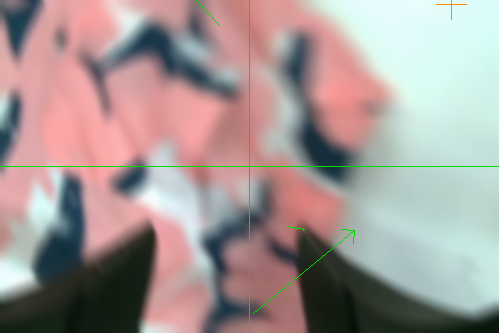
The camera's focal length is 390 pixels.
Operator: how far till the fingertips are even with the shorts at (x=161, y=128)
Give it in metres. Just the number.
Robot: 0.087
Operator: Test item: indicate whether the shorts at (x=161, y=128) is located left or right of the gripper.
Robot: left
